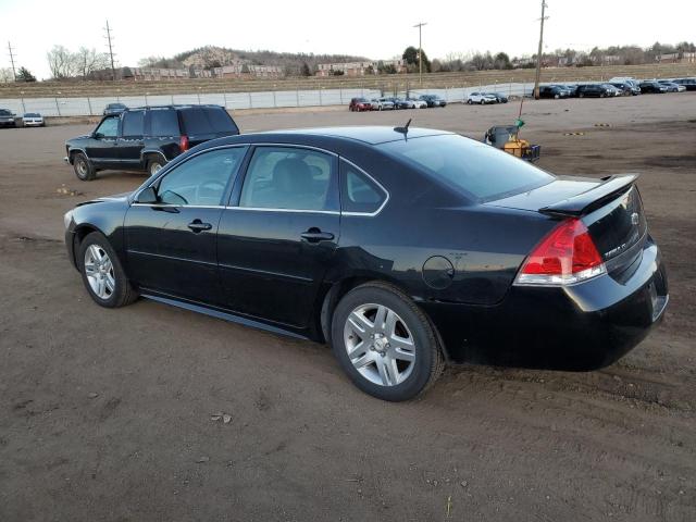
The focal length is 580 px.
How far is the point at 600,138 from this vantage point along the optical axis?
2056cm

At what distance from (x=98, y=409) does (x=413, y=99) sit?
63.0 metres

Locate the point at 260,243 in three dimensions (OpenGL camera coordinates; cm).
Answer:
(-59, 12, -394)

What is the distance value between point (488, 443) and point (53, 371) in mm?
3044

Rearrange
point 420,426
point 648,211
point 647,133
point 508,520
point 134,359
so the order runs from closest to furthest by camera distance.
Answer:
1. point 508,520
2. point 420,426
3. point 134,359
4. point 648,211
5. point 647,133

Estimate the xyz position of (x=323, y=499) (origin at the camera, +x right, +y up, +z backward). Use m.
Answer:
(-0.12, -1.13, -2.76)

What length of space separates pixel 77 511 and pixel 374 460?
145cm

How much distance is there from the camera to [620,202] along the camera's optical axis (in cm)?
336

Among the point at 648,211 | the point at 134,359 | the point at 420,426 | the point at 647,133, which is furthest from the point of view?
the point at 647,133

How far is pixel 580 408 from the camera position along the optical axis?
11.1 feet

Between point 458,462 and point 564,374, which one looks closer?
point 458,462

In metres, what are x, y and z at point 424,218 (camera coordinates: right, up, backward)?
(0.43, 0.24, -3.27)

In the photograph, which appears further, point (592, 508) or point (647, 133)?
point (647, 133)

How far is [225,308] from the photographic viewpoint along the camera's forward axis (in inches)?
172

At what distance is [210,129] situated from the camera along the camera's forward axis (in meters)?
12.5

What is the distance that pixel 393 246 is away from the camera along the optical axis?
3.32 m

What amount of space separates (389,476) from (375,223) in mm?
1398

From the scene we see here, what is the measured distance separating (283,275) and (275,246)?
201mm

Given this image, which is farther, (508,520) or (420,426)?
(420,426)

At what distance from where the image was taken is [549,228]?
2953mm

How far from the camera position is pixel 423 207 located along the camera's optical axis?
10.8 feet

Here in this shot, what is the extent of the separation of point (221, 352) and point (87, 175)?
12.3 meters

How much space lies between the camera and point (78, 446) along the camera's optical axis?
3.24m
